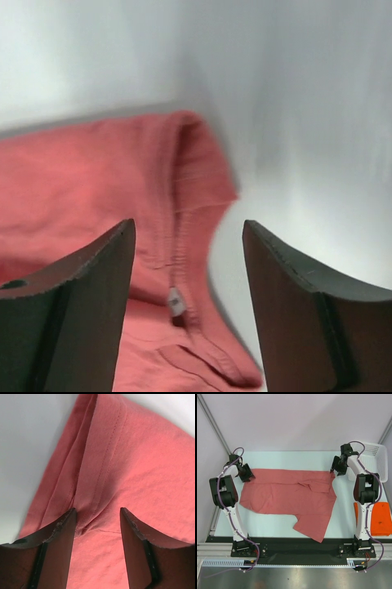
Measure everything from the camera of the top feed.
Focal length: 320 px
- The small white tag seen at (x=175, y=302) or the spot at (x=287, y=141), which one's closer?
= spot at (x=287, y=141)
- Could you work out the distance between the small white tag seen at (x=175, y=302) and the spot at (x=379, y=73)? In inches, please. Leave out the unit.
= 7.3
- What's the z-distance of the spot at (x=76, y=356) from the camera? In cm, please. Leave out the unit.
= 7.8
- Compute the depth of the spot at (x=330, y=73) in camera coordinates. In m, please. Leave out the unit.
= 0.146
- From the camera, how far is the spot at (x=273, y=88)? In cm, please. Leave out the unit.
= 15.5
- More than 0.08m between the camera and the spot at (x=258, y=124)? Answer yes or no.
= Yes
